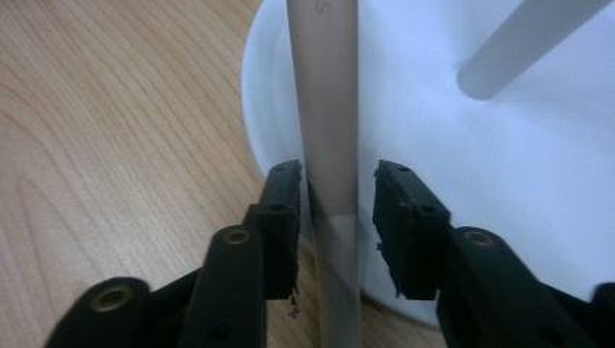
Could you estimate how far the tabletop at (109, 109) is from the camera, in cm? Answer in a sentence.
It's roughly 13.3 centimetres from the lens.
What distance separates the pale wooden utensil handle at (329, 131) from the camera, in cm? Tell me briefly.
Close to 7.8 centimetres.
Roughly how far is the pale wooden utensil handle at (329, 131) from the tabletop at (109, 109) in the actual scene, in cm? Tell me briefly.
10.7 centimetres
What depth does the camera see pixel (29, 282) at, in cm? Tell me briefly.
Close to 11.0 centimetres.
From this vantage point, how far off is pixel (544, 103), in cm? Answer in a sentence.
It's about 13.7 centimetres away.
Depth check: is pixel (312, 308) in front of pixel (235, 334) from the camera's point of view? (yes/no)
no
